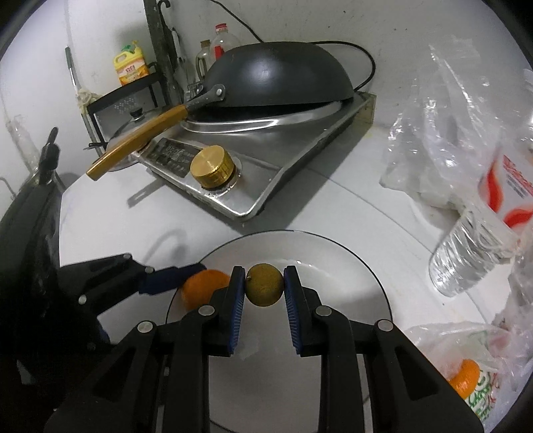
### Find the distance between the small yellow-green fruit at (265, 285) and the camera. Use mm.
I'd say 108mm.

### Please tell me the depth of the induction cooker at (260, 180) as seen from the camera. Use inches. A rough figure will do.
7in, roughly.

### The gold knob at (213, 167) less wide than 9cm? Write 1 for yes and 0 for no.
1

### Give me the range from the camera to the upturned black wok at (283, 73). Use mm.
Roughly 244mm from the viewpoint.

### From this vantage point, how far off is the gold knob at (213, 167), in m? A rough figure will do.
The depth is 0.17m.

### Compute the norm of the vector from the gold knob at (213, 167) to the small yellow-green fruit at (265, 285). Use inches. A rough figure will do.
Looks like 4in.

